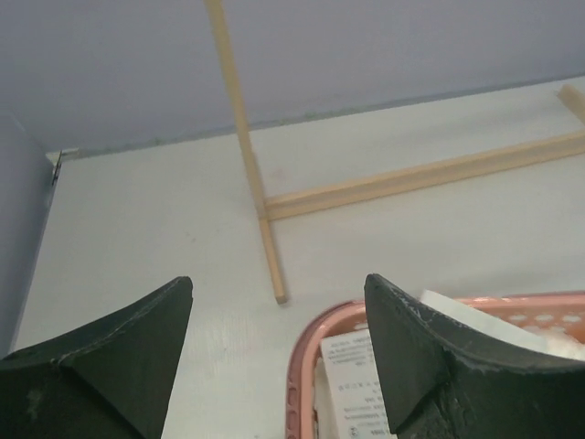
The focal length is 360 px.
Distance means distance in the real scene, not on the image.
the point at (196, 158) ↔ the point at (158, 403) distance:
55.8 cm
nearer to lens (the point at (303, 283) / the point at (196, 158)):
the point at (303, 283)
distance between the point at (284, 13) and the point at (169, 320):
54.8 cm
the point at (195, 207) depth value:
56.3 cm
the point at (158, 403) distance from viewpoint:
10.9 cm
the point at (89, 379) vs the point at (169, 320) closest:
the point at (89, 379)
